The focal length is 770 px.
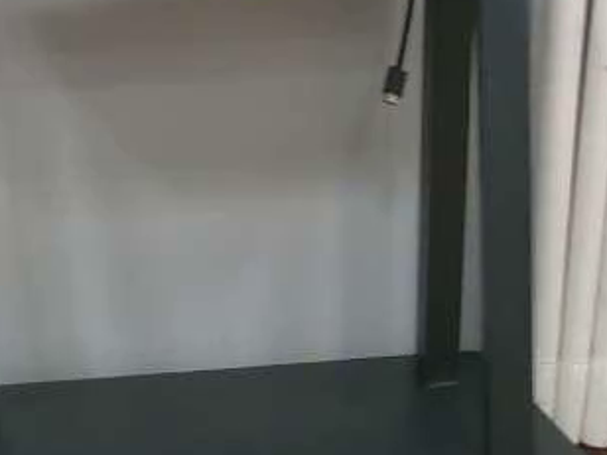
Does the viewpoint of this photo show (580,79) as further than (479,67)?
Yes

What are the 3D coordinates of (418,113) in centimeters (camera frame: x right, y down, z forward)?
(12.9, -12.7, 90.4)

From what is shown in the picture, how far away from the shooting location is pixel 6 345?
0.915 meters

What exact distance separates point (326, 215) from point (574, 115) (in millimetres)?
290

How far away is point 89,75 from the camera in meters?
0.858

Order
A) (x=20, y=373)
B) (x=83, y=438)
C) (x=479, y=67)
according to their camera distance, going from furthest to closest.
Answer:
1. (x=20, y=373)
2. (x=83, y=438)
3. (x=479, y=67)

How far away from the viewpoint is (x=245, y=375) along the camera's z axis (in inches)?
35.47

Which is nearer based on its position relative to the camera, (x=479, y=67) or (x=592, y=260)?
(x=479, y=67)

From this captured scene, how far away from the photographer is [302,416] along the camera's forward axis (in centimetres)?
79.6

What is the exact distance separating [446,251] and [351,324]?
185 millimetres

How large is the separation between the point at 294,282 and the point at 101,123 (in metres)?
0.289

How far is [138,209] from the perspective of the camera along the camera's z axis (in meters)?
0.895

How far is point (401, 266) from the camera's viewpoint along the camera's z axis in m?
0.943

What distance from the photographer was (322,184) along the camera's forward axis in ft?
2.989

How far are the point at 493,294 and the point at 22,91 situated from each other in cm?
54.9

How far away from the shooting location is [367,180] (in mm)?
916

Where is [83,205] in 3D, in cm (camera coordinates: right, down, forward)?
(-25.4, -2.4, 88.8)

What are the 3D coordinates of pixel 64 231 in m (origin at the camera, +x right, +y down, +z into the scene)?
(-0.279, 0.005, 0.892)

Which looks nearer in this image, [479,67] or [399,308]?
[479,67]

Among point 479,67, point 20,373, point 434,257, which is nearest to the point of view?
point 479,67

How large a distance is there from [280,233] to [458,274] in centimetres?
21.7

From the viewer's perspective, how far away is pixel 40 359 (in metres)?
0.922

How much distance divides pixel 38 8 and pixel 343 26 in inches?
12.87
